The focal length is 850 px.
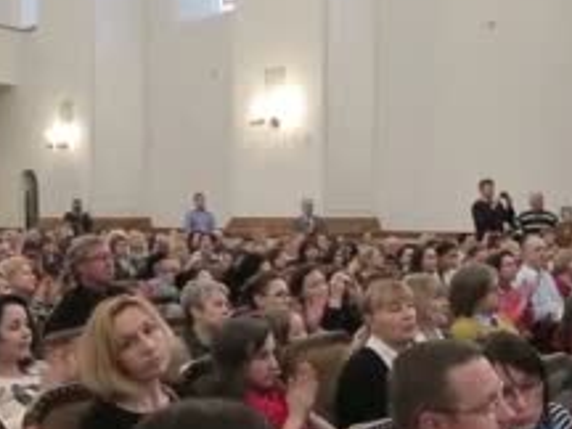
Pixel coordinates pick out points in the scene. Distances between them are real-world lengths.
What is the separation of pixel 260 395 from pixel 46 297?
12.0 feet

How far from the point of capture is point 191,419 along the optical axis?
1.11m

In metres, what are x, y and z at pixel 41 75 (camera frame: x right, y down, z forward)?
(-4.39, -2.47, 15.64)

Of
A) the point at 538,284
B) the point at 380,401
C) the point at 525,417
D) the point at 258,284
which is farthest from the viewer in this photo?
the point at 538,284

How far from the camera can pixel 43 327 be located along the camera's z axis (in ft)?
14.3

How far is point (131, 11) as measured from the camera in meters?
15.1

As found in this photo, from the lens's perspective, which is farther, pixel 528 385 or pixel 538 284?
pixel 538 284

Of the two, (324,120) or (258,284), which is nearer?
(258,284)

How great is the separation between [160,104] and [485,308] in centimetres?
1193

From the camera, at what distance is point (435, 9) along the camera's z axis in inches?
453

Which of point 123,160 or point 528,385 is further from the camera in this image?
point 123,160

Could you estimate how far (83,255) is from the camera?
444 centimetres

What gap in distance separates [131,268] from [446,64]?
231 inches

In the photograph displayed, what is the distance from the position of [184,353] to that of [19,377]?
79 centimetres

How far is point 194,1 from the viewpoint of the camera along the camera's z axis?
14.6 meters

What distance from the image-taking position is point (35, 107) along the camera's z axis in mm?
15760

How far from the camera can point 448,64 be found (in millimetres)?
11343

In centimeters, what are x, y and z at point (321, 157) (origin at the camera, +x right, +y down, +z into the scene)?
(48, -74, 1140)

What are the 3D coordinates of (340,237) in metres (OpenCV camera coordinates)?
(0.71, 0.30, 11.01)

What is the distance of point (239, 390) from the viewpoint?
2522 mm

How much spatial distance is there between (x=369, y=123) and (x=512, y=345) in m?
9.91

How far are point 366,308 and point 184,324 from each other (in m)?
1.32

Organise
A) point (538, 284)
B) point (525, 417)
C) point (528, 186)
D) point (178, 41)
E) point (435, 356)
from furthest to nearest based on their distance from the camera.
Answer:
point (178, 41), point (528, 186), point (538, 284), point (525, 417), point (435, 356)
